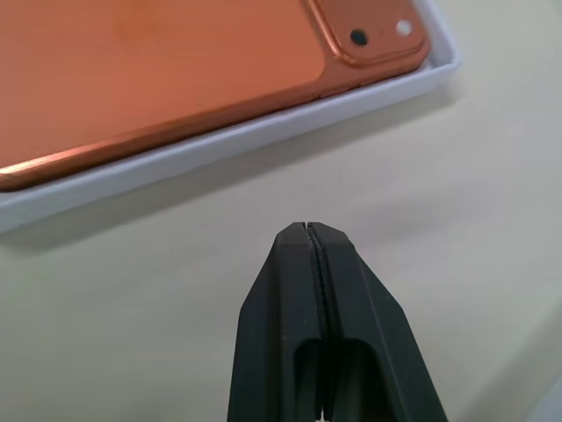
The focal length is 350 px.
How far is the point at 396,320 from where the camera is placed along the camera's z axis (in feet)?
0.21

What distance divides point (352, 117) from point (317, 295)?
0.10m

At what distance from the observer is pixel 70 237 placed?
0.11 m

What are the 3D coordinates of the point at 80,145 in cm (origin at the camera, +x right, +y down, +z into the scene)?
(-6.0, -2.0, 10.5)

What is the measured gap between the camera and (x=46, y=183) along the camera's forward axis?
0.341 feet

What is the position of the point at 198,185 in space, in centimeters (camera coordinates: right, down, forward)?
(-2.8, -0.9, 12.2)

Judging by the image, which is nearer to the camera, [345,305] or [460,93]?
[345,305]

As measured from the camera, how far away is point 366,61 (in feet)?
0.45

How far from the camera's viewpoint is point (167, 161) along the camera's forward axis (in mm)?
114

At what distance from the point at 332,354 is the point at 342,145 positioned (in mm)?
95

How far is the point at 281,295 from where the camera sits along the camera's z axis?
65 millimetres

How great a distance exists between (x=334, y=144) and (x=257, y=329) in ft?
0.30

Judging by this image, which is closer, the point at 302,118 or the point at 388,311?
the point at 388,311

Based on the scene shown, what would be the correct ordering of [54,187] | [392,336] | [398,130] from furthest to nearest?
[398,130], [54,187], [392,336]

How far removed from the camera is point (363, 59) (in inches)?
5.35

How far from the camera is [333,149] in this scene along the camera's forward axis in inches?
5.41

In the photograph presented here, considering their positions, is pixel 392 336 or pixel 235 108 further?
pixel 235 108

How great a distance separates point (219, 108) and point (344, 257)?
7.2cm

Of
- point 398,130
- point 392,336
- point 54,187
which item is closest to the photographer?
point 392,336

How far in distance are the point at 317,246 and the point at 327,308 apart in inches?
0.65

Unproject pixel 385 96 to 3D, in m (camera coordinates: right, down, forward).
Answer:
(0.045, -0.047, 0.142)

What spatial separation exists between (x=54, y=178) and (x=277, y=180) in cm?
7.3

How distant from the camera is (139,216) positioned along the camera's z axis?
0.12 m
